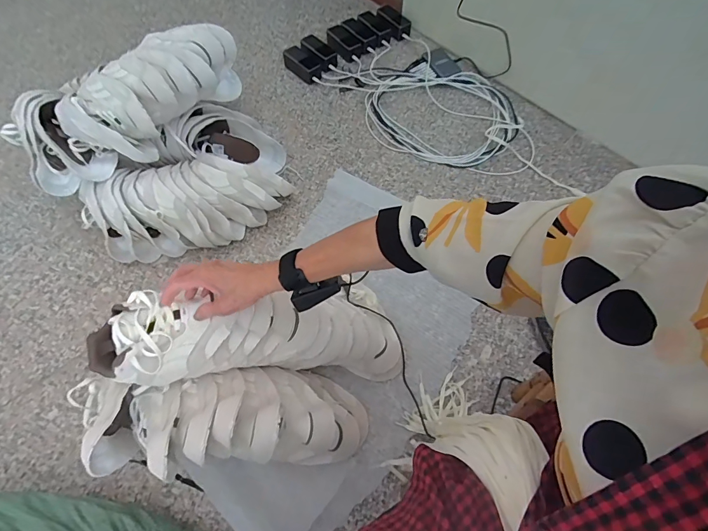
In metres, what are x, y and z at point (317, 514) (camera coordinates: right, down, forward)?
(-0.060, 0.406, 0.610)

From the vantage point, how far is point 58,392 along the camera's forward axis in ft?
2.360

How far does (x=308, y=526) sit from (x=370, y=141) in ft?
2.882

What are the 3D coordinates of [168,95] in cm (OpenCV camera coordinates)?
(-37.0, -33.9, 74.5)

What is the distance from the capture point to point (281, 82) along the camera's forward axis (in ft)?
3.764

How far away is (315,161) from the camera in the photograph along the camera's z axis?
100.2 centimetres

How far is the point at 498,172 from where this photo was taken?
984mm

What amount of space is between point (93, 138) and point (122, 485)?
67.9 cm

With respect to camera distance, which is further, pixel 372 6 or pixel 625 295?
pixel 372 6

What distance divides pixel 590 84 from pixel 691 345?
47.64 inches

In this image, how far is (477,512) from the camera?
0.324 metres

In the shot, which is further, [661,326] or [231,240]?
[231,240]

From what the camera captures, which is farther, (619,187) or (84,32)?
(84,32)

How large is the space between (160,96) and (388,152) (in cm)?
55.0

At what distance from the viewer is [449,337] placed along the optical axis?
770mm

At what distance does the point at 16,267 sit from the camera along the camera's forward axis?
847mm

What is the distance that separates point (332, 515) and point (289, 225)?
0.597 meters

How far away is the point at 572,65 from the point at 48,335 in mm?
1507

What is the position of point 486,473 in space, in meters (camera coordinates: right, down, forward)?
(0.125, 0.197, 0.354)

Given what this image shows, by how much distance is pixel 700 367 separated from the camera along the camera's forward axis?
0.615 feet

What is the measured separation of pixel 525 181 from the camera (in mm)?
969

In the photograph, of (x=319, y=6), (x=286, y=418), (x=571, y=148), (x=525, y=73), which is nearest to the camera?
(x=286, y=418)

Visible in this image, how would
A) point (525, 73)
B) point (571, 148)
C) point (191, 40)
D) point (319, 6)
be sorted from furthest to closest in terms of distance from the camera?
point (319, 6) → point (525, 73) → point (571, 148) → point (191, 40)
